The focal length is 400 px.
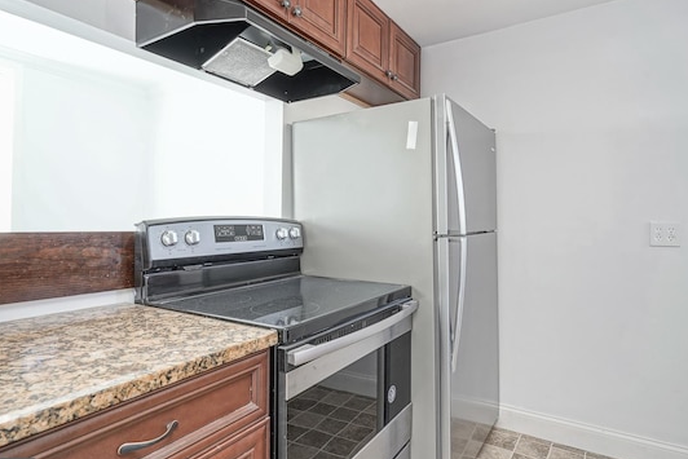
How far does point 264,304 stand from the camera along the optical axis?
1301 mm

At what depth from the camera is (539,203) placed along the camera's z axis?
2201 millimetres

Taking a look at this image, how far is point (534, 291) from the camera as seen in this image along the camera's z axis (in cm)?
222

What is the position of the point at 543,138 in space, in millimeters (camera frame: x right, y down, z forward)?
(1117, -506, 2178)

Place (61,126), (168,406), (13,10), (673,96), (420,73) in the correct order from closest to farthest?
(168,406) → (13,10) → (61,126) → (673,96) → (420,73)

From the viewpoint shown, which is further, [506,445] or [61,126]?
[506,445]

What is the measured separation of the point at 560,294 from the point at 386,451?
131 cm

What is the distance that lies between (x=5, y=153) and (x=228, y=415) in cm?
112

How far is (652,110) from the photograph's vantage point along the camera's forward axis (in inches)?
75.0

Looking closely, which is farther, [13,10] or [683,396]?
[683,396]

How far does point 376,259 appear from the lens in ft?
5.71

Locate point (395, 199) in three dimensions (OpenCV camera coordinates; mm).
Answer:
(218, -128, 1686)

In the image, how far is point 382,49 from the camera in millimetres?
2090

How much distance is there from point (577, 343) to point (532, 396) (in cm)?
39

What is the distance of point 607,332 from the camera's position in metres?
2.04

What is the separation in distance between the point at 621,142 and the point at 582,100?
0.99 feet

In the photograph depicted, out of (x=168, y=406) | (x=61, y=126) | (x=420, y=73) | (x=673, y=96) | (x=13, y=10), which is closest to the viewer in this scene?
(x=168, y=406)

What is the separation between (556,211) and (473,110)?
0.77 m

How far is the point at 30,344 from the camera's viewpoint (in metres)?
0.93

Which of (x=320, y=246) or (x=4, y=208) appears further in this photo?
(x=320, y=246)

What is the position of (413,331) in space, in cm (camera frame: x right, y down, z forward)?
(29, 42, 166)

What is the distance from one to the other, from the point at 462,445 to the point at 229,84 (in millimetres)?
1889

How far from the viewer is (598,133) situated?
2.03m
